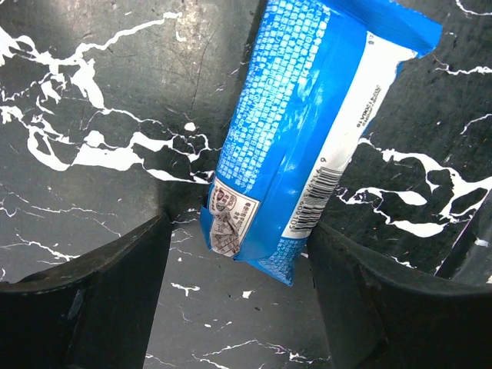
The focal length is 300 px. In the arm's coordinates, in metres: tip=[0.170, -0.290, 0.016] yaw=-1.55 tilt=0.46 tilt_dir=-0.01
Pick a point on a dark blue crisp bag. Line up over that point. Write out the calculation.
Dark blue crisp bag: at (327, 58)
Where the gripper would land: (236, 224)
Error right in the image ≈ 0.031 m
Error up in the image ≈ 0.075 m
Image right, in the arm's axes = (cos(yaw), sin(yaw)) = (cos(-1.55), sin(-1.55)) = (0.021, -1.000)
Image up, in the arm's axes = (-sin(yaw), cos(yaw)) = (1.000, 0.021)
Move = error right · image right + error up · image up = 0.031 · (0.021, -1.000) + 0.075 · (1.000, 0.021) = (0.076, -0.029) m
Target = tip + move = (0.170, -0.290) + (0.076, -0.029) = (0.246, -0.319) m
Length of the move = √(0.076² + (-0.029)²) = 0.081 m
Lined up before moving (within 0.02 m)? 0.081 ≥ 0.02, so no
